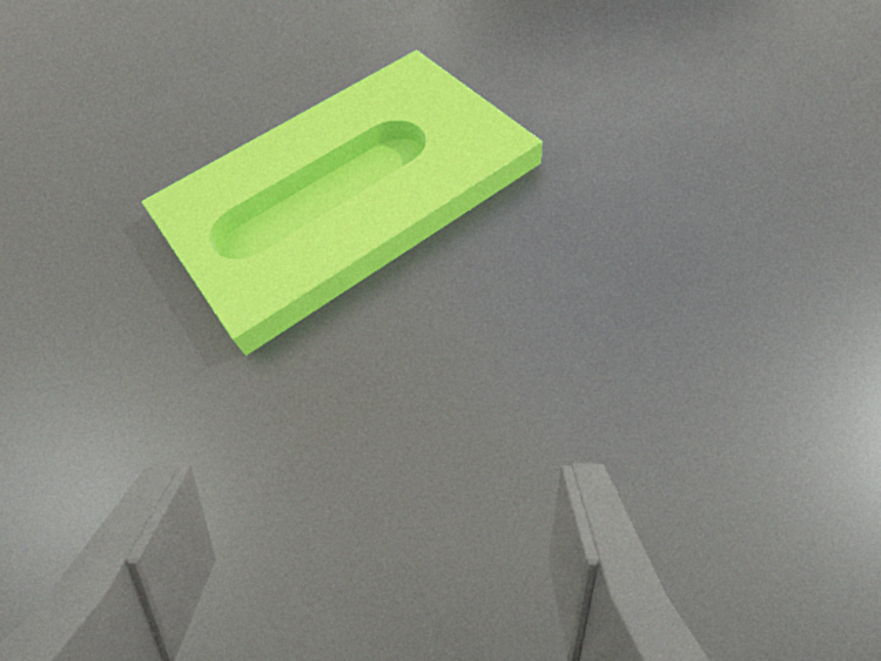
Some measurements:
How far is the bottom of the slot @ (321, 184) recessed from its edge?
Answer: ~13 mm
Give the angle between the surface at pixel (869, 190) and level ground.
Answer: ~0 degrees
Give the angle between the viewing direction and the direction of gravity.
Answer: ~32 degrees
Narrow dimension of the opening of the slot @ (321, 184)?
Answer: ~37 mm
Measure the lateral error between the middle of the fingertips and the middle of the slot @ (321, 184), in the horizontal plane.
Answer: ~206 mm
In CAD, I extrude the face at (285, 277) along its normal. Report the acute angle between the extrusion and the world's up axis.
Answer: ~0 degrees
